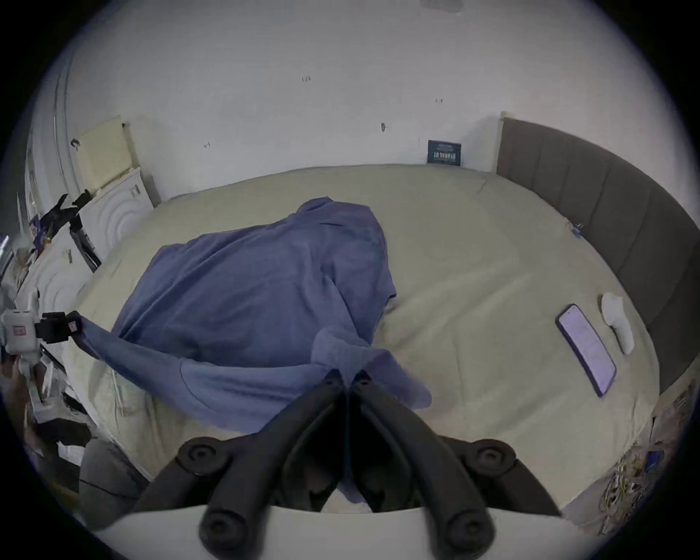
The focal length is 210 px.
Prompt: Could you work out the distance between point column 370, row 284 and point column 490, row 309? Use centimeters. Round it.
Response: Around 18 cm.

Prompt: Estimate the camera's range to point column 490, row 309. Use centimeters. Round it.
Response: About 25 cm.

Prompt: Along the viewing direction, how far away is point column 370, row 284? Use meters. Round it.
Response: I'd estimate 0.29 m.

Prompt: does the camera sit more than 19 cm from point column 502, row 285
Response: yes

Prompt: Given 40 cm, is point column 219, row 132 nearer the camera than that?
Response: no

